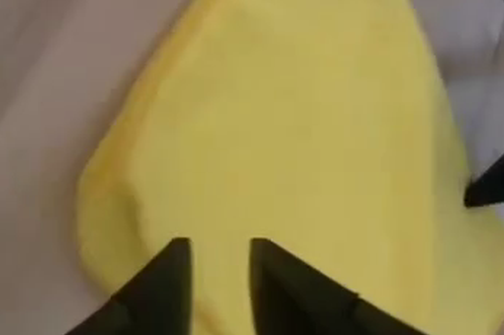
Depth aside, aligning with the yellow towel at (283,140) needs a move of 0.028 meters right and 0.009 meters up.
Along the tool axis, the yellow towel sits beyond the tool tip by 0.080 meters.
